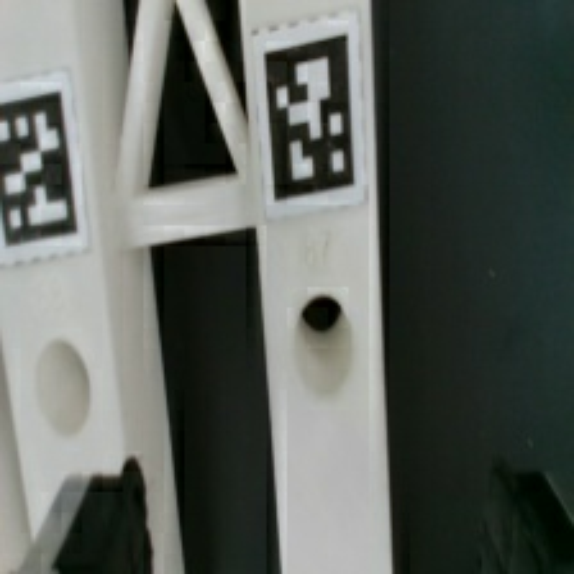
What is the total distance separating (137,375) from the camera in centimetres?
12.0

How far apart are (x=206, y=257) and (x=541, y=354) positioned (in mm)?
111

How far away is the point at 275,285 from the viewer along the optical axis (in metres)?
0.105

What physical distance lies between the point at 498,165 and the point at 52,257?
12.9cm

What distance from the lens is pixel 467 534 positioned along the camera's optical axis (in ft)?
0.464

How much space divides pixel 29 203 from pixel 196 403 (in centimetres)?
6.1

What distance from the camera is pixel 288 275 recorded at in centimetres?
10.4

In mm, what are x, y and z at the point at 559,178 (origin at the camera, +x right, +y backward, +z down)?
(83, -125, -18)

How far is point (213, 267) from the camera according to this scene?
0.135 metres

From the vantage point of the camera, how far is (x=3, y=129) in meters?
0.102

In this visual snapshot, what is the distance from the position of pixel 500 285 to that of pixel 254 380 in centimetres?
8.2

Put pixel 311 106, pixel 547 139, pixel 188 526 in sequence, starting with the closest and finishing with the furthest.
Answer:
pixel 311 106
pixel 547 139
pixel 188 526

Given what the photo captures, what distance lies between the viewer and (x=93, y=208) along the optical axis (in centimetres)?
10.4

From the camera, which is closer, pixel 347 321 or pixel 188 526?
pixel 347 321

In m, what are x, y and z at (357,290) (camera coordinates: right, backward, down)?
(0.017, -0.104, 0.001)

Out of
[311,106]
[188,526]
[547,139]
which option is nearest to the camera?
[311,106]

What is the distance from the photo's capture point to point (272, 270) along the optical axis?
104mm

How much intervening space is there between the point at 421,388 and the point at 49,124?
0.117 m

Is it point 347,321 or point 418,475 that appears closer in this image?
point 347,321

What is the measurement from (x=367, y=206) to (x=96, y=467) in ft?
0.276

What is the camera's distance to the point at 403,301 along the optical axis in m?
0.132

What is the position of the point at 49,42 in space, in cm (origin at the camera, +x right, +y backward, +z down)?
(-5.9, -9.9, -3.3)
